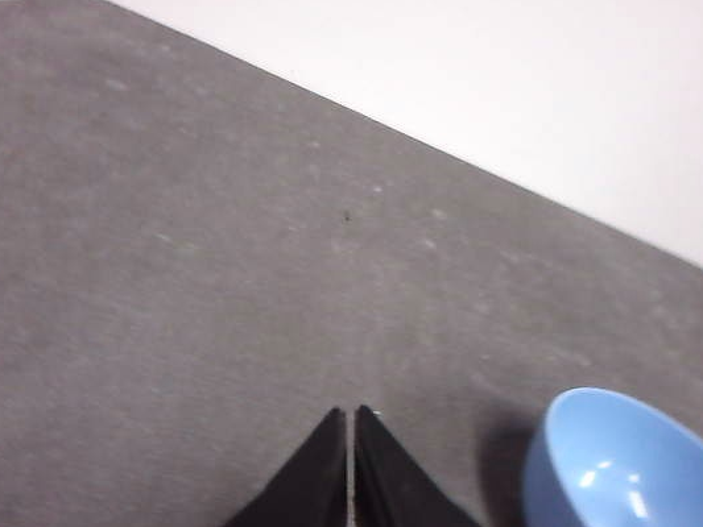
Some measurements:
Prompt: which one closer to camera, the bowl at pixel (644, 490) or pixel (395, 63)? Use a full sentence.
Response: Between the bowl at pixel (644, 490) and pixel (395, 63), the one that comes first in depth is the bowl at pixel (644, 490).

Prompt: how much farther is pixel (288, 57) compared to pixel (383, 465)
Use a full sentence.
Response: Relative to pixel (383, 465), pixel (288, 57) is further back by 0.576 meters.

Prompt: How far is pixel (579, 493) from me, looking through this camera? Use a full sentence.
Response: The distance from the camera to pixel (579, 493) is 0.309 meters.

